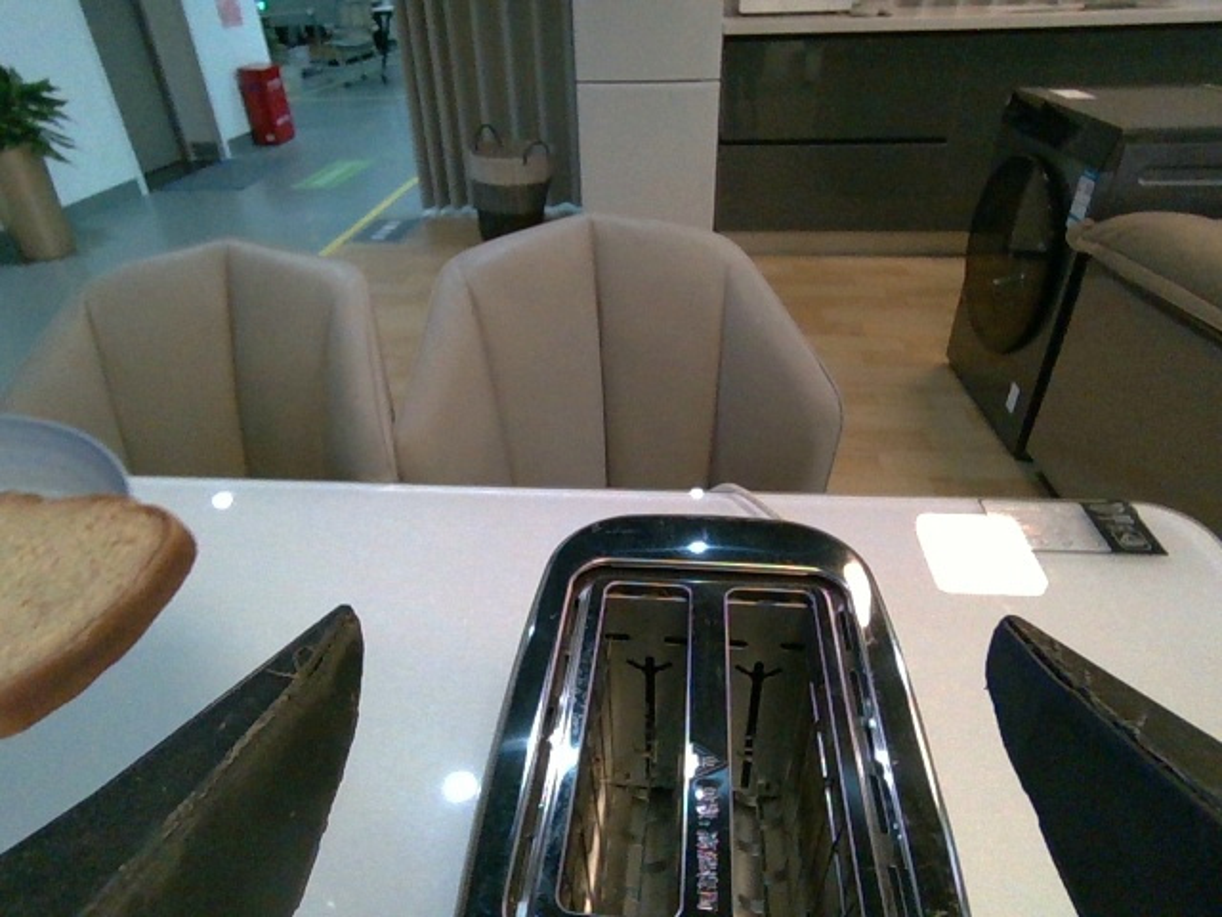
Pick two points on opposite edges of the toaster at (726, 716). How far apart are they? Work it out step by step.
True span ≈ 15.1 cm
Opposite edges: (501, 716), (917, 716)
Span in the image = 917 − 501 = 416 px
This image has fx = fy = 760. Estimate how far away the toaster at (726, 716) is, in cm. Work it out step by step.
Distance = focal length × true span ÷ span in the image = 760 × 15.1 ÷ 416 = 27.6 cm
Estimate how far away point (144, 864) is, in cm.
6.0
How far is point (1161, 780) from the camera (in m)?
0.072
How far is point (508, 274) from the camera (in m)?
0.848
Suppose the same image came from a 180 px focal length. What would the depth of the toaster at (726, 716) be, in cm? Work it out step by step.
Distance = focal length × true span ÷ span in the image = 180 × 15.1 ÷ 416 = 6.5 cm
